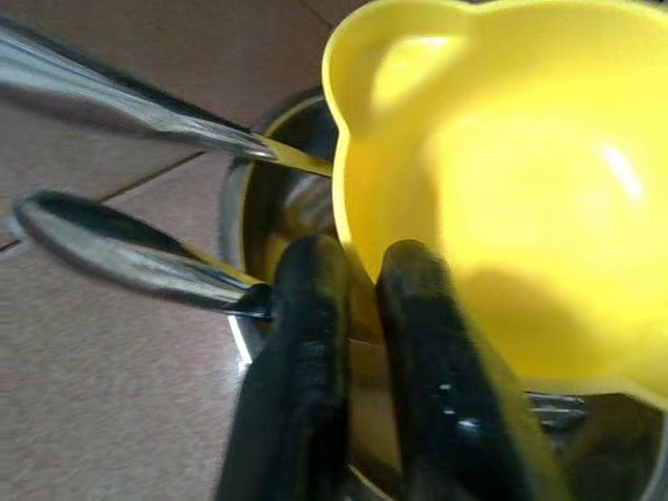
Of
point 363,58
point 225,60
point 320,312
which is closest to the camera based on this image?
point 320,312

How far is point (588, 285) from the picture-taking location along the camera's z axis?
14.2cm

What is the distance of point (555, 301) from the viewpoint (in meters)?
0.142

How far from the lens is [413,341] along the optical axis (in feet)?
0.210

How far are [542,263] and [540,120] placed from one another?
54 millimetres

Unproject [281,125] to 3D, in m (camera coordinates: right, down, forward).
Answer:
(-0.023, -0.051, 0.171)

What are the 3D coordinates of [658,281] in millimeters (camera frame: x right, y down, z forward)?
(105, 10, 136)

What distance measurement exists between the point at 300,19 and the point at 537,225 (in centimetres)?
17.8

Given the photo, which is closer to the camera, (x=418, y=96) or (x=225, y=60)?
(x=418, y=96)

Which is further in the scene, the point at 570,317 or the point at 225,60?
the point at 225,60

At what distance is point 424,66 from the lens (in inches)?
5.61

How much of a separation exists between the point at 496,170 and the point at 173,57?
158 millimetres

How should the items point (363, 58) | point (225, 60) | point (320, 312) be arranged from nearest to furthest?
point (320, 312), point (363, 58), point (225, 60)

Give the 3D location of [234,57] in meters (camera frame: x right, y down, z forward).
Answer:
(-0.052, -0.097, 0.210)

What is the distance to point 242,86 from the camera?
0.662ft

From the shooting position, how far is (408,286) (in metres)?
0.076

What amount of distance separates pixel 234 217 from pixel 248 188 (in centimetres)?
1.2

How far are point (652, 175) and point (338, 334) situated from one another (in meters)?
0.139

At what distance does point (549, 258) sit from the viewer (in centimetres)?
14.7

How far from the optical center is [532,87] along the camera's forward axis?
15.0cm

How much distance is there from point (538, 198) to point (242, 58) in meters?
0.156

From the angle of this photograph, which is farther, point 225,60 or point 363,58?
point 225,60

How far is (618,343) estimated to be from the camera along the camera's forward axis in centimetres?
13.1
